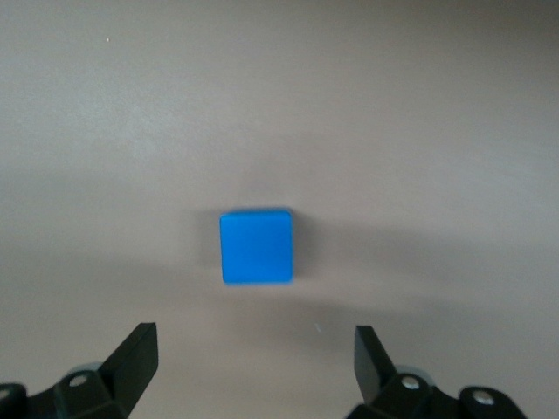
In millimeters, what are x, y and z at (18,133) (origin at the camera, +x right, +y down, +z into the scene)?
(-217, -64, 276)

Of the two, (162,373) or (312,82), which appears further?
(162,373)

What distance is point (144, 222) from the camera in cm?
28.4

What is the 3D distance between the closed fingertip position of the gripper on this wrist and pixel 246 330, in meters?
0.139

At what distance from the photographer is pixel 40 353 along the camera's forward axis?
297 millimetres

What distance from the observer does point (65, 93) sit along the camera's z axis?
0.896 feet

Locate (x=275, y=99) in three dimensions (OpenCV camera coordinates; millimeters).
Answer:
(-5, -90, 273)

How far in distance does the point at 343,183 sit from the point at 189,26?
0.177 metres

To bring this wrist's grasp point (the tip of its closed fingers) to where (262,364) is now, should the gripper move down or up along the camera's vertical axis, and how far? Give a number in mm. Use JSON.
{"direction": "down", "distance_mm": 76}

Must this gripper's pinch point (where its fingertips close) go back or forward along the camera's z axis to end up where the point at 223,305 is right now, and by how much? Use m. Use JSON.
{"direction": "forward", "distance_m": 0.128}

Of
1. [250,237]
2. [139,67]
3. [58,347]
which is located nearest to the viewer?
[250,237]

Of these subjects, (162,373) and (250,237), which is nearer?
(250,237)

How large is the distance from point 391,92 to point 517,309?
21.7cm

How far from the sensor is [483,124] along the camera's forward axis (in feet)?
0.903

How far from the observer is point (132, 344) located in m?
0.126

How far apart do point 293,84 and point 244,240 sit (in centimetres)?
13.4

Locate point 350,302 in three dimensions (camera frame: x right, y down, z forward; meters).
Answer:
(0.059, 0.079, 0.291)

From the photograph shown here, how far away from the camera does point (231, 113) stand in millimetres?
274

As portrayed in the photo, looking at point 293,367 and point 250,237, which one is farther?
point 293,367

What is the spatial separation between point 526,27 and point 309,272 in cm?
26.4

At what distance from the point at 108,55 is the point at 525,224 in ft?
1.223

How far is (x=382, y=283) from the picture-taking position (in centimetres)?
28.9

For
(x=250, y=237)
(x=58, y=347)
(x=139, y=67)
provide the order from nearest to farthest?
(x=250, y=237) < (x=139, y=67) < (x=58, y=347)

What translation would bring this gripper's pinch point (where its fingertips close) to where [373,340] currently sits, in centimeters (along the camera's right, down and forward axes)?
(4.7, -0.8, -3.0)

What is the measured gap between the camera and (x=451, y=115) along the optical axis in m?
0.275

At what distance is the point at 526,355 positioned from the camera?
0.296 meters

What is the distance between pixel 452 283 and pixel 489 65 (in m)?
0.183
